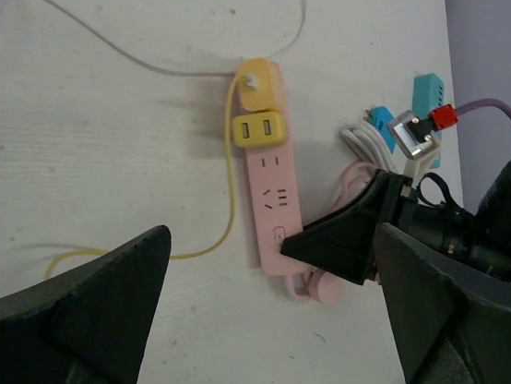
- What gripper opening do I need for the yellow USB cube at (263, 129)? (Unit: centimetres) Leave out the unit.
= 2.8
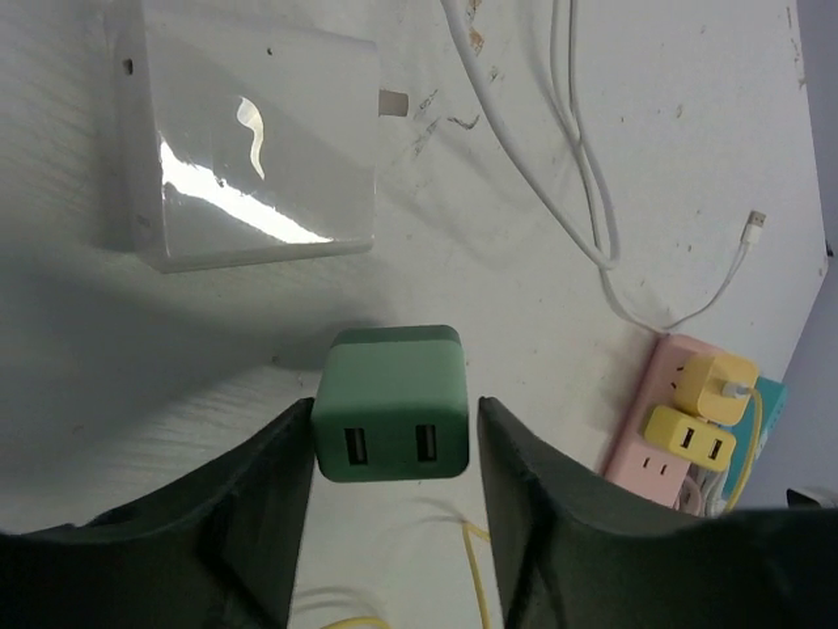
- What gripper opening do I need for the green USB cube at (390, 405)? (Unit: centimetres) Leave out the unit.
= 3.7
